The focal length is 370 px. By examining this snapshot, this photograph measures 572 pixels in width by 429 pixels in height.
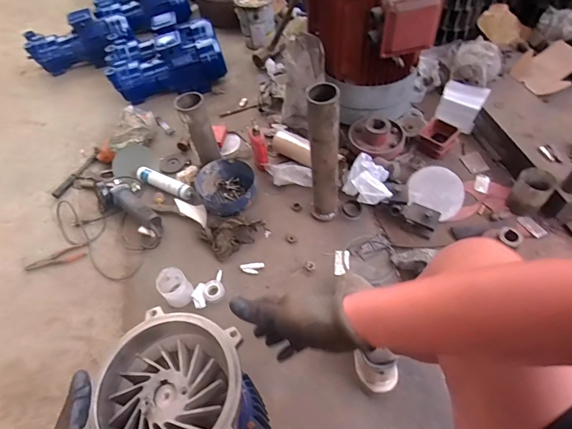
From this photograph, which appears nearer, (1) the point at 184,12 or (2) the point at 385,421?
(2) the point at 385,421

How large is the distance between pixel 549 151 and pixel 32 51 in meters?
2.245

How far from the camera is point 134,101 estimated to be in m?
1.639

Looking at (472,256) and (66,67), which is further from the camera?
(66,67)

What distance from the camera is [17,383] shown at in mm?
1015

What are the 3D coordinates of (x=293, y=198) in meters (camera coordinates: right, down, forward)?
(0.027, -0.055, 1.255)

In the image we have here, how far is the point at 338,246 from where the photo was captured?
1149 millimetres

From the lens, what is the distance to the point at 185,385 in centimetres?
47.5

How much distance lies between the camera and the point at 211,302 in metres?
1.060

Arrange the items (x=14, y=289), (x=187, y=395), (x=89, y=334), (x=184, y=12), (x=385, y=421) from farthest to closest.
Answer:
1. (x=184, y=12)
2. (x=14, y=289)
3. (x=89, y=334)
4. (x=385, y=421)
5. (x=187, y=395)

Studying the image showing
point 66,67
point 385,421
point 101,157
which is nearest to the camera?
point 385,421

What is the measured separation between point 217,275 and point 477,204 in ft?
2.813

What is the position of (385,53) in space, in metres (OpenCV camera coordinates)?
(0.289, -0.467, 1.082)

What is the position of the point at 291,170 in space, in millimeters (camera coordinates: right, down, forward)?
(19, -151, 1271)

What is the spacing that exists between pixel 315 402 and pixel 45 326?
0.806 meters

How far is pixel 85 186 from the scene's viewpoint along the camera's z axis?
139.4 centimetres

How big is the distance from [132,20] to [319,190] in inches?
66.30

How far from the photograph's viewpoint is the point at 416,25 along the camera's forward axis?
1.097m

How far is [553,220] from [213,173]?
3.608 feet

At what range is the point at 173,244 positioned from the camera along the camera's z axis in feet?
3.898

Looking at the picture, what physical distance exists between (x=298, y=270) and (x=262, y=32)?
51.06 inches

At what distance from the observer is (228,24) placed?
83.78 inches

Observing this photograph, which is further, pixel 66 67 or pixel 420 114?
pixel 66 67
